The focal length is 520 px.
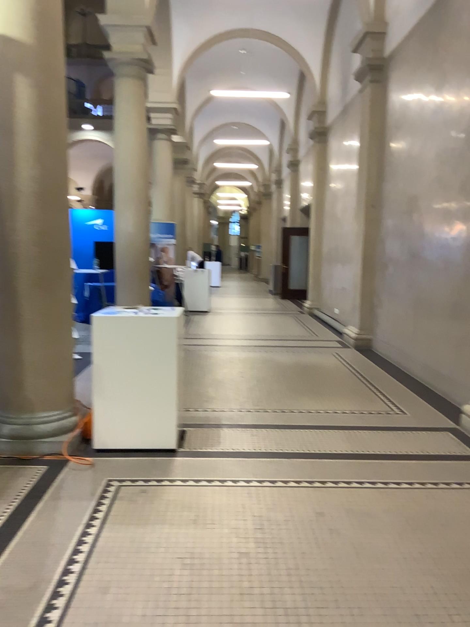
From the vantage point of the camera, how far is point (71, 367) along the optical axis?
3930 millimetres

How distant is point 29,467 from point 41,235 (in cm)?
157

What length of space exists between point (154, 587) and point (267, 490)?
1091mm

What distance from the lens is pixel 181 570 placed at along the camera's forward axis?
7.77ft

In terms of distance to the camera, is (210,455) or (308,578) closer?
(308,578)

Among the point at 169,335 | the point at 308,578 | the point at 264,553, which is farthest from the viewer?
the point at 169,335

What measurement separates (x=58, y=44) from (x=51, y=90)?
0.34 metres

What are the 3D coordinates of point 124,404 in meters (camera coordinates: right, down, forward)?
(-0.78, 0.70, 3.71)

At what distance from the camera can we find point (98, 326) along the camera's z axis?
12.0 ft

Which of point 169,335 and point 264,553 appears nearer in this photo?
point 264,553

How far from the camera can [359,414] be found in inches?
183

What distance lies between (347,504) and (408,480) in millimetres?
552

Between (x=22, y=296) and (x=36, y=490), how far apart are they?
51.1 inches

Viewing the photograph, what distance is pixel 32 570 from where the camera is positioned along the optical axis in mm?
2324

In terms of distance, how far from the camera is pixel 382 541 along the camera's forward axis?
263 centimetres

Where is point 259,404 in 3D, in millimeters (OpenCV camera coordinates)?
(238, 912, 4859)

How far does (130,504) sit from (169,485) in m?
0.32

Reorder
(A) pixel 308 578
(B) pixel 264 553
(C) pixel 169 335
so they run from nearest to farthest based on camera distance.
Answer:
1. (A) pixel 308 578
2. (B) pixel 264 553
3. (C) pixel 169 335

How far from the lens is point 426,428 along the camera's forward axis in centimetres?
431

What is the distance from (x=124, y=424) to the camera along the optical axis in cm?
373

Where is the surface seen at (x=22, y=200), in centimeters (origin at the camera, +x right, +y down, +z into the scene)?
(-144, -72, 353)

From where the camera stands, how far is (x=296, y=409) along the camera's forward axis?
475 cm
